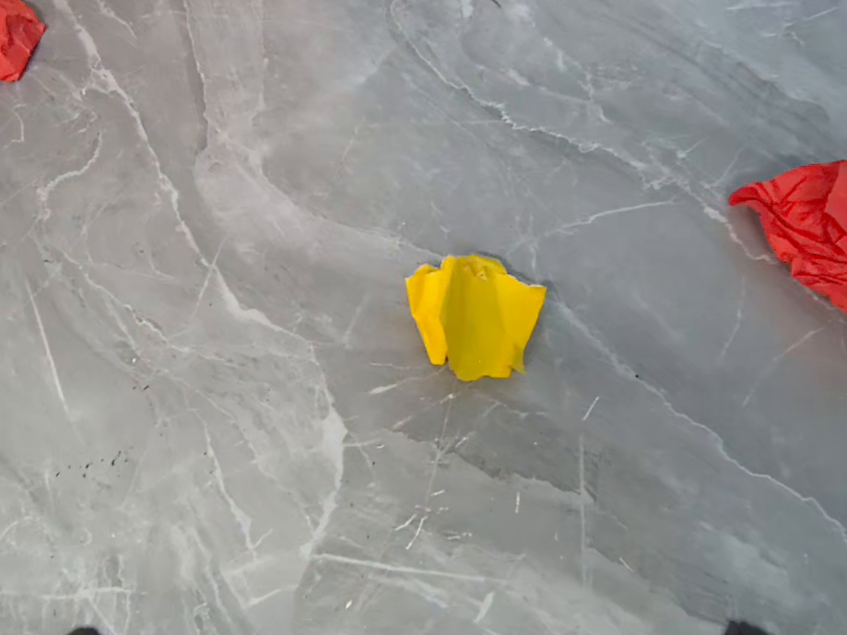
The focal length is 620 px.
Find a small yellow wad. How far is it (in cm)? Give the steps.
Location: (474, 315)
Edges: (407, 297), (531, 336)
Span in pixels = sqrt((531 - 407)**2 + (336 - 297)**2) = 130 px
Actual span ~ 5.3 cm
Depth = focal length * actual span / span in pixels = 620 * 5.3 / 130 = 25.3 cm
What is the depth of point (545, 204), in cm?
29.1
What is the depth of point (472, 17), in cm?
33.8
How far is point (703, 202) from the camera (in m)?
0.292
